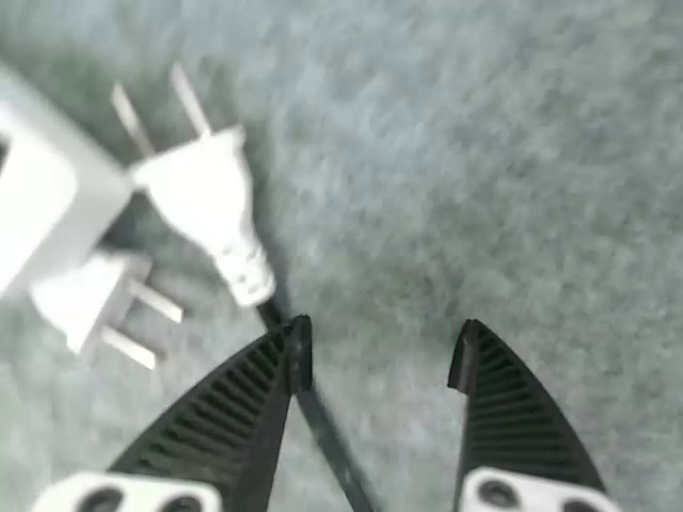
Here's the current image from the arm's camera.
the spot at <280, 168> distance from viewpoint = 11.4cm.
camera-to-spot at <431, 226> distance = 12.0cm.
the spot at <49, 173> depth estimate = 8.5cm.
